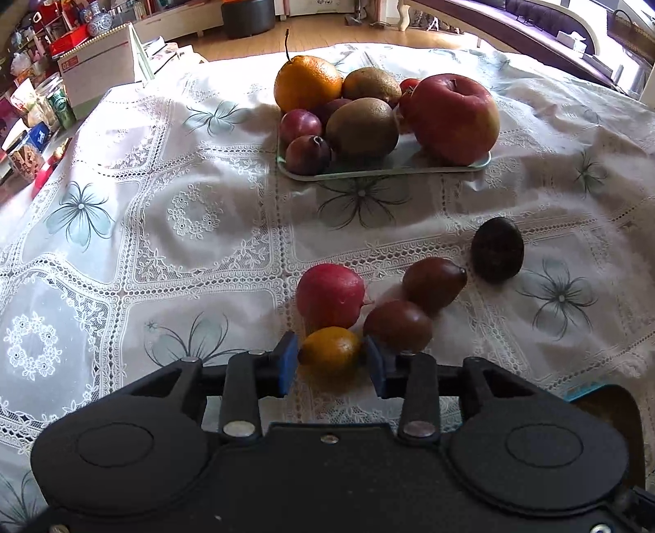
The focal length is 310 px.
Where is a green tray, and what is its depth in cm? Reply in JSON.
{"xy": [381, 172], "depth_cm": 22.6}
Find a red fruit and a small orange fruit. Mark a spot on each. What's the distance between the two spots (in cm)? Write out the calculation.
Red fruit: at (330, 296), depth: about 17.4 cm
Small orange fruit: at (330, 351), depth: about 15.5 cm
Difference in the image plane: about 2.7 cm
Depth difference = 17.4 - 15.5 = 1.9 cm
Total distance = sqrt(difference in the image plane^2 + depth difference^2) = sqrt(2.7^2 + 1.9^2) = 3.3 cm
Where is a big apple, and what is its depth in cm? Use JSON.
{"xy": [452, 117], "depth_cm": 19.0}
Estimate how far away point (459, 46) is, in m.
1.586
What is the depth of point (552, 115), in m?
0.281
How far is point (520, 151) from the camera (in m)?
0.232
